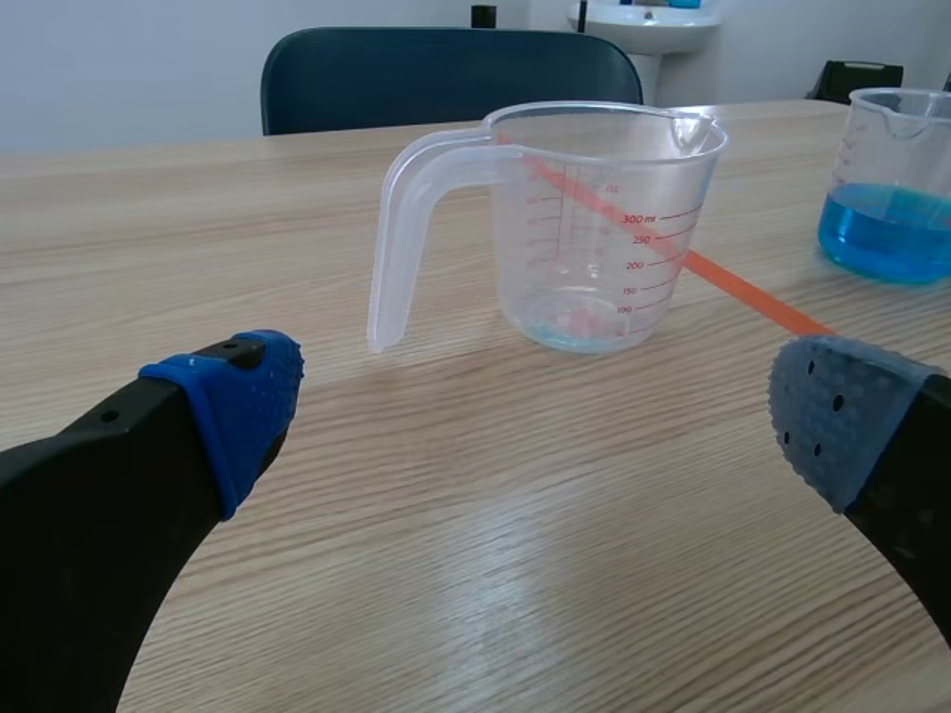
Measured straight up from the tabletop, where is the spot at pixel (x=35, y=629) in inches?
3.3
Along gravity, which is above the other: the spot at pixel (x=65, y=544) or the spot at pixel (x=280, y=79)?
spot at pixel (x=65, y=544)
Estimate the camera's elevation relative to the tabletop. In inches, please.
5.5
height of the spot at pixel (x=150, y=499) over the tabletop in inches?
3.2
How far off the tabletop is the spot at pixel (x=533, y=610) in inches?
0.0
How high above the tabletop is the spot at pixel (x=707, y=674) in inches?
0.0
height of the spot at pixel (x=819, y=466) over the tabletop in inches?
2.9
